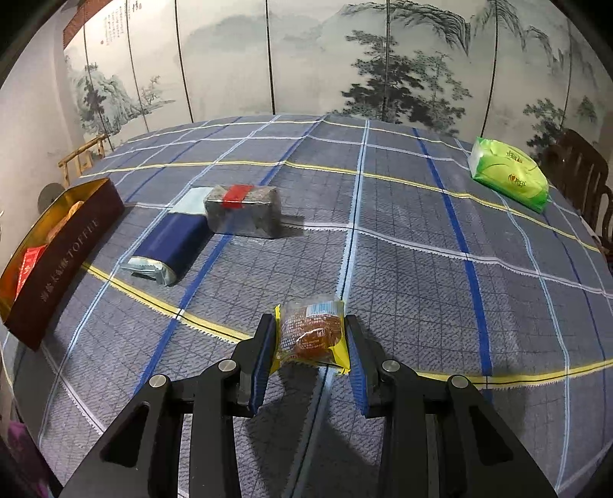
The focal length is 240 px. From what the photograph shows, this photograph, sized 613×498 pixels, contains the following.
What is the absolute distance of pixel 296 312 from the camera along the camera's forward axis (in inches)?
4.44

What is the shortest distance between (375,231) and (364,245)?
2.1 cm

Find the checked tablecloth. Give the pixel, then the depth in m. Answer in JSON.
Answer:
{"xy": [421, 268], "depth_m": 0.163}

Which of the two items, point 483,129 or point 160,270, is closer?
point 160,270

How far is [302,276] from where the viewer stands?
0.163 meters

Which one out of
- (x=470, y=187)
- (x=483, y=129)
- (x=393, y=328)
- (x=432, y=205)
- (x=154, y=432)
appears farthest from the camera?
(x=483, y=129)

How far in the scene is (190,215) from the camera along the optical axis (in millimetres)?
192

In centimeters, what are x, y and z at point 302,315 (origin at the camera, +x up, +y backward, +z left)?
(-2.7, -11.0, 0.3)

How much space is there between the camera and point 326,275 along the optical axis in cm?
16.3

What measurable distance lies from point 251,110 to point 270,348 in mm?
1165

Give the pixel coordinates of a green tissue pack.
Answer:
(509, 174)

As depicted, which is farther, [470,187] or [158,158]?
[158,158]

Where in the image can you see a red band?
[237, 194]

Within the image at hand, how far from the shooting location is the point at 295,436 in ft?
0.307

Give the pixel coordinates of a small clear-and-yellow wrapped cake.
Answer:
(312, 335)

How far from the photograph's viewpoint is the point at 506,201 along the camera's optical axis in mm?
233

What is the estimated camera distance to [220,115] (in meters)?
0.991

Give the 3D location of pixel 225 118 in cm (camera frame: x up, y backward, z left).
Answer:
(37.0, -51.6, 21.8)

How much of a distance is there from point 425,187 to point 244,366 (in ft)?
0.867

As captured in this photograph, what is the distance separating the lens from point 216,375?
0.069 meters

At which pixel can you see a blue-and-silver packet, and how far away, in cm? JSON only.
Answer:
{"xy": [172, 241], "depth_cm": 17.0}

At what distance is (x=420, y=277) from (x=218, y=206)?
163 millimetres
